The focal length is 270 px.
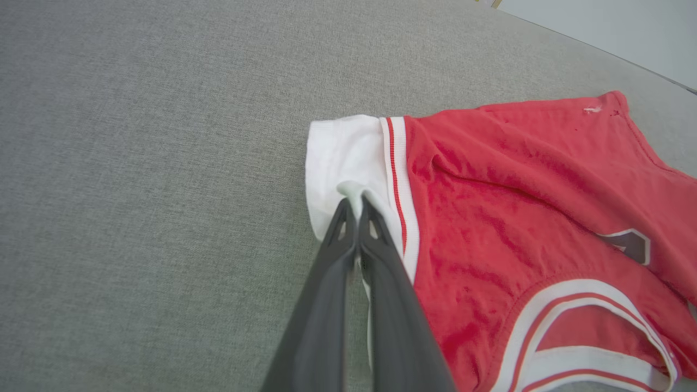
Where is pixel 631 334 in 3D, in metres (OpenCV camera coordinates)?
(0.200, 0.105, 0.171)

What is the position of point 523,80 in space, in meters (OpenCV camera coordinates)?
(0.178, -0.105, 0.262)

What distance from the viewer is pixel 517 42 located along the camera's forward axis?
302 mm

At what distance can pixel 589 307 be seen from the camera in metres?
0.172

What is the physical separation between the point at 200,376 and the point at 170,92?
0.561ft

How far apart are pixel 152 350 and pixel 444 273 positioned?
6.37 inches

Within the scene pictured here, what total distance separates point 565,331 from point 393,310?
0.585ft

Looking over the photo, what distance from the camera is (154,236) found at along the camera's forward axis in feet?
0.465

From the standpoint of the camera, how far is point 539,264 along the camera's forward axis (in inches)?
6.77

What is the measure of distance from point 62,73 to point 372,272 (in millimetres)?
241

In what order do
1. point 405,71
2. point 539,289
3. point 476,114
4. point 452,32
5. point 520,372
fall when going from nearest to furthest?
point 520,372 → point 539,289 → point 476,114 → point 405,71 → point 452,32

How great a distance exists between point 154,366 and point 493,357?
0.177m

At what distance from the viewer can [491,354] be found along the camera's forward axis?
0.472ft

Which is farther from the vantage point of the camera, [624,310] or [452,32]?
[452,32]

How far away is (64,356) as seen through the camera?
0.387ft

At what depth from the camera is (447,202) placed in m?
0.178

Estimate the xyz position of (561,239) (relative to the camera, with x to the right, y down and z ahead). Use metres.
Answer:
(0.152, 0.039, 0.183)

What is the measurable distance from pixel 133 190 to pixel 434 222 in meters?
0.180

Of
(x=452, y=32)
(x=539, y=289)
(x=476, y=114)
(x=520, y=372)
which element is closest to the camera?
(x=520, y=372)

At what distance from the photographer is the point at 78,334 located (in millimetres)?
122

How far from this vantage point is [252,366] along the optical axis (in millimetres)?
134

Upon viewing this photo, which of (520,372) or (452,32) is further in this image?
(452,32)

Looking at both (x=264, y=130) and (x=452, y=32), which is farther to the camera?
(x=452, y=32)
